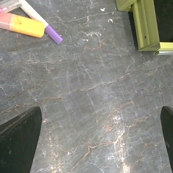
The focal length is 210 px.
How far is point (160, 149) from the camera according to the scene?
1.252 feet

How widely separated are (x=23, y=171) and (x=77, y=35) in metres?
0.265

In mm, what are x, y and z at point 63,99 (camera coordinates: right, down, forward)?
(-33, 19, 316)

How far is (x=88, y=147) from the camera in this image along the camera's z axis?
31.9 centimetres

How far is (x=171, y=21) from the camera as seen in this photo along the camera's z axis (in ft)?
1.452

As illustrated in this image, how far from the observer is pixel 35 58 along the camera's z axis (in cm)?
30.9

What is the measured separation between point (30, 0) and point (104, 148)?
0.259 m

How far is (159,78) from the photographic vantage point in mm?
416

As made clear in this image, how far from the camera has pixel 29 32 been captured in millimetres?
298

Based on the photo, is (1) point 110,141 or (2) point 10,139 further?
(1) point 110,141

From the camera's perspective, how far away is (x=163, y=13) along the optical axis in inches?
17.00

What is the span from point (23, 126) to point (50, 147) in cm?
18.7

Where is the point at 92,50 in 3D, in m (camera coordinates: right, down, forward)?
(0.011, -0.062, 0.355)

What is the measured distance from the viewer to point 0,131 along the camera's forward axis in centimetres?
10.2

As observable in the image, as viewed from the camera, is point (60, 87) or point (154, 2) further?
point (154, 2)

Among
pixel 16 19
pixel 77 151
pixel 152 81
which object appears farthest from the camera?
pixel 152 81

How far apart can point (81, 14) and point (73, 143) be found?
21.5 centimetres

